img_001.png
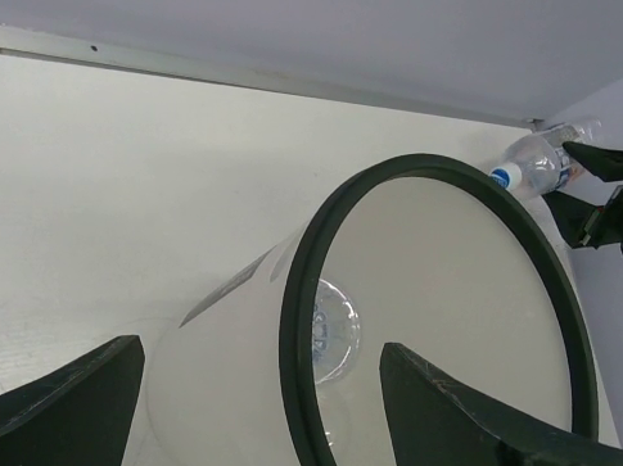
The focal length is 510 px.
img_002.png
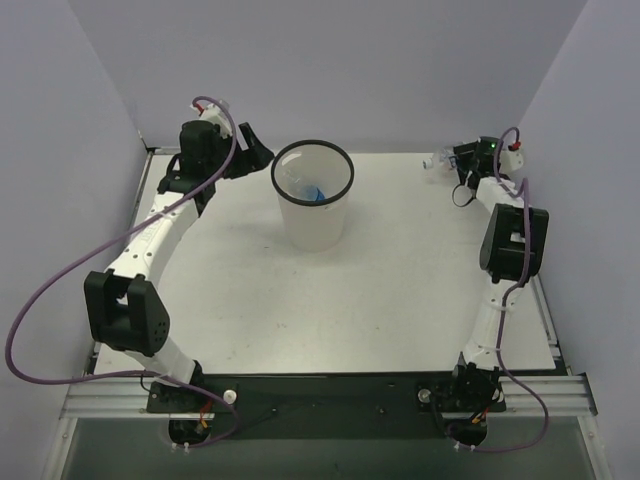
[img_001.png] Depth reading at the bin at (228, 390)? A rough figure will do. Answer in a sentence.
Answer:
The camera's distance to the bin at (228, 390) comes out to 24 cm.
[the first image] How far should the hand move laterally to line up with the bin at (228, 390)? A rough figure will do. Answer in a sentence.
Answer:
The lateral offset of the bin at (228, 390) from the gripper fingertips is 2 cm left.
